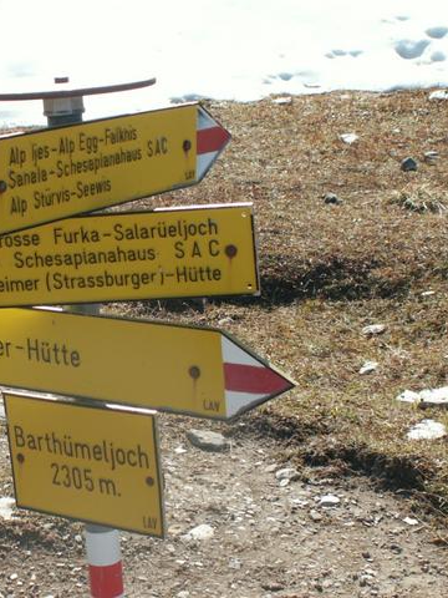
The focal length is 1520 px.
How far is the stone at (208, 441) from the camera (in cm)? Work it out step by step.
Edges: (186, 437), (230, 444)
Real size ≈ 16.3 cm
Size in the image = sqrt((230 - 186)^2 + (444 - 437)^2) = 45 px
Depth = focal length * real size / size in the image = 1520 * 16.3 / 45 = 550.6 cm
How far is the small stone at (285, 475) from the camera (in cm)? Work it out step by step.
Edges: (274, 475), (299, 475)
Real size ≈ 8.5 cm
Size in the image = 299 - 274 = 25 px
Depth = focal length * real size / size in the image = 1520 * 8.5 / 25 = 516.8 cm
